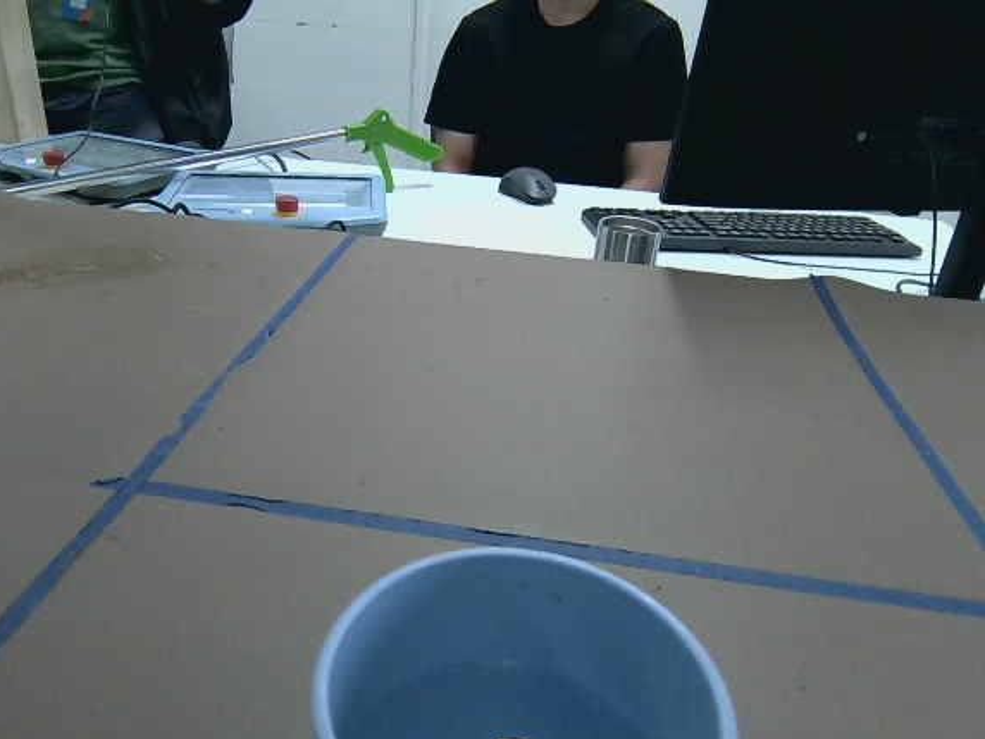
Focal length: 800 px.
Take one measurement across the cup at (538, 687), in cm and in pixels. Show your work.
Actual size ≈ 7.7 cm
Edge pixels: (314, 687), (725, 687)
Apparent size = 725 - 314 = 411 px
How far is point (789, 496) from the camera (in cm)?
39.6
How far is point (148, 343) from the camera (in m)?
0.500
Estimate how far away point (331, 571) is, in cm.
32.8
